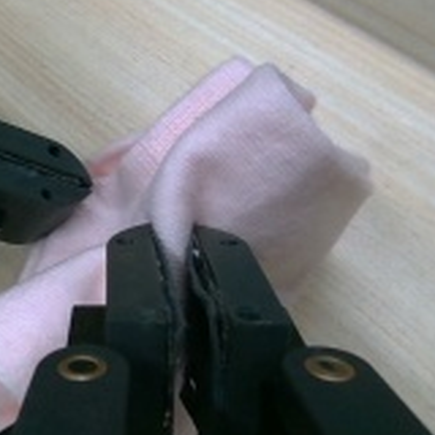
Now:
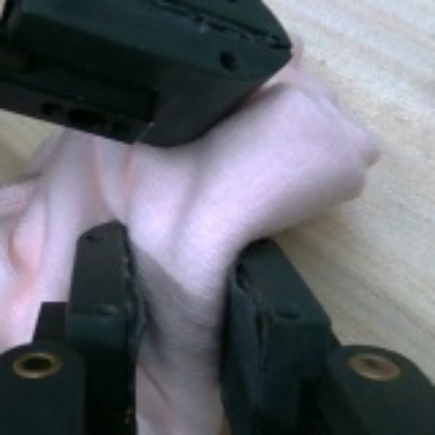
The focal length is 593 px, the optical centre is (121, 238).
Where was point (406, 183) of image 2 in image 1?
[355, 209]
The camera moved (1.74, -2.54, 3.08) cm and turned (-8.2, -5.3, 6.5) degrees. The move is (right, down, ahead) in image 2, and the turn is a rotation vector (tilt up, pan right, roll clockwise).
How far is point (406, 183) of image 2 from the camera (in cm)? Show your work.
In image 1: (355, 209)
Lens distortion: small
Without the rotation = (355, 209) rotated by (8.2, 5.3, -6.5) degrees = (417, 88)
Parallax in y = 88 − 183 = -95 px
Pixels from centre = 88 − 238 = -150 px
Depth = (focal length × move down − pixels from centre × move ahead) ÷ parallax = (593 × (-2.54) − (-150) × 3.08) ÷ (-95) = (-1506.22 − (-462)) ÷ (-95) = -1044.22 ÷ (-95) = 11.0 cm
